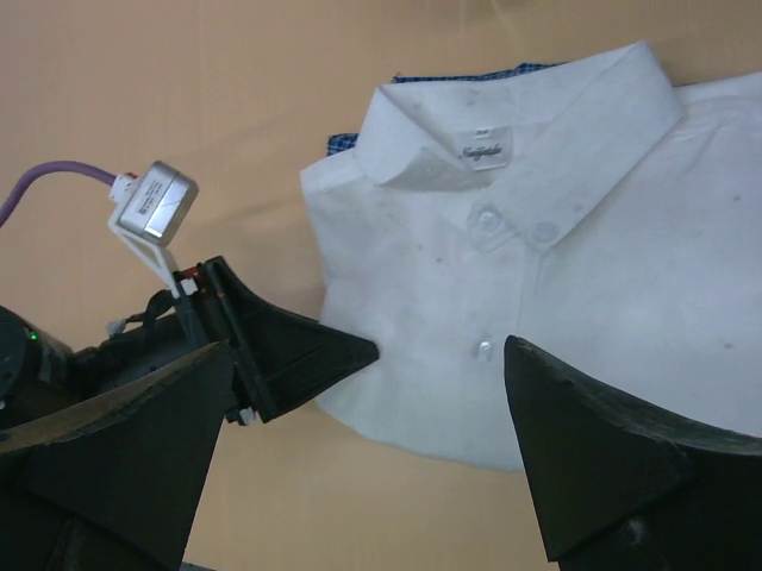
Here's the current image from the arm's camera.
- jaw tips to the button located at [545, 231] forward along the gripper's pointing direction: 0.114 metres
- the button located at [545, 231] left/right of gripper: right
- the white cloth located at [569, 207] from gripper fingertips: 0.168 metres
